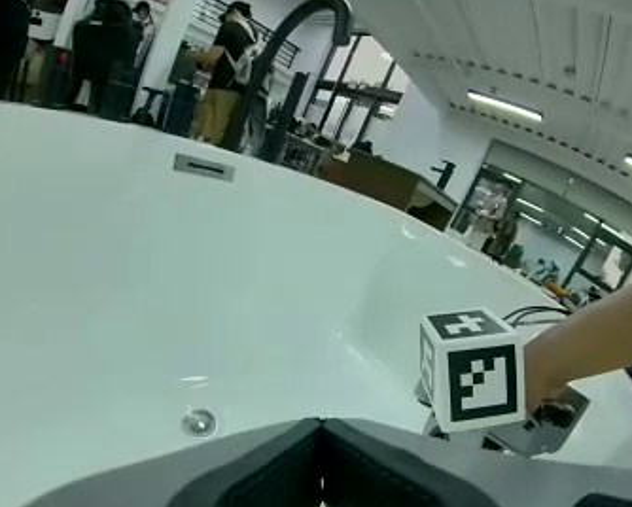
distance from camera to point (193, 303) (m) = 0.49
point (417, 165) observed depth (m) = 5.56
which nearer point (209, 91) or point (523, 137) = point (209, 91)
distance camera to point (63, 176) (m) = 0.30
